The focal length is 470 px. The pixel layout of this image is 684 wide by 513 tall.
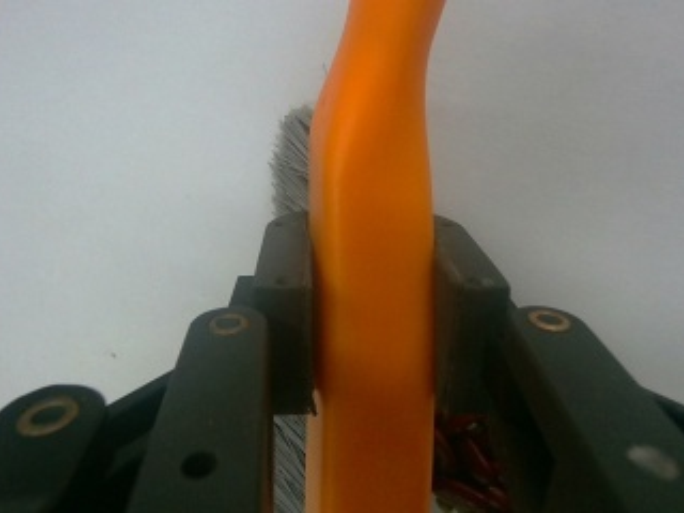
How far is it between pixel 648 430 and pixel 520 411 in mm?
19

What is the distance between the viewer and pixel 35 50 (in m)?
0.189

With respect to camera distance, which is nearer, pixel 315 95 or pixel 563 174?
pixel 563 174

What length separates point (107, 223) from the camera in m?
0.173

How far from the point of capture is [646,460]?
0.156 ft

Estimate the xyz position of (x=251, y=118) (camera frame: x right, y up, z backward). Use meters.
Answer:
(-0.031, 0.046, -0.155)

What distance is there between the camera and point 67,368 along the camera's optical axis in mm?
178

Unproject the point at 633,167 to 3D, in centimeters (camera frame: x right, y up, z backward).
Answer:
(7.3, 2.2, -11.9)

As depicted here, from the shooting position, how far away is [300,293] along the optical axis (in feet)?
0.245

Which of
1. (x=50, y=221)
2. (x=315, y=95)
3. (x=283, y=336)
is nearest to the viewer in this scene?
(x=283, y=336)

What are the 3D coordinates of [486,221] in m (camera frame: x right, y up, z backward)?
(0.040, 0.010, -0.130)

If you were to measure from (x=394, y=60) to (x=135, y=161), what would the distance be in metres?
0.132

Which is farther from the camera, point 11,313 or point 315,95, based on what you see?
point 11,313

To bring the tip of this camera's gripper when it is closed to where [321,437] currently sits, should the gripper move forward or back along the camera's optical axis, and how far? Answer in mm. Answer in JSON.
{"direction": "back", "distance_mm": 26}

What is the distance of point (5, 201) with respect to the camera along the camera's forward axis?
0.192 metres

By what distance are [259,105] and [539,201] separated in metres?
0.092

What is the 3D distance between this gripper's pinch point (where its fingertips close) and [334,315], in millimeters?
31

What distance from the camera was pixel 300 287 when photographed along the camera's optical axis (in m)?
0.075

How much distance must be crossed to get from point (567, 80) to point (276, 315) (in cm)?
10.3

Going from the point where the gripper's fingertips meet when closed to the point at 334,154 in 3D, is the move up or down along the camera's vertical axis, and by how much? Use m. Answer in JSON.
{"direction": "up", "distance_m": 0.022}

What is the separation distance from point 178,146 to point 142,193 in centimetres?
2.3

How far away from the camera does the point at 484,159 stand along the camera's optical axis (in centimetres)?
13.0

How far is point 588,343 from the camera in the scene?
0.223 ft

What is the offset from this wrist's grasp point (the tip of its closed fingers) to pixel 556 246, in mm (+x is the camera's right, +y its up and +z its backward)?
(51, 9, -11)

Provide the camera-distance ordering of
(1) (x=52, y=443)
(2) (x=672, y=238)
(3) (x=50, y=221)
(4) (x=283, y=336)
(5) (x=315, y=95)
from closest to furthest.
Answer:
(1) (x=52, y=443), (4) (x=283, y=336), (2) (x=672, y=238), (5) (x=315, y=95), (3) (x=50, y=221)

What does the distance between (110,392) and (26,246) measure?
2.84 inches

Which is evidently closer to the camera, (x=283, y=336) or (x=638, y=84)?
(x=283, y=336)
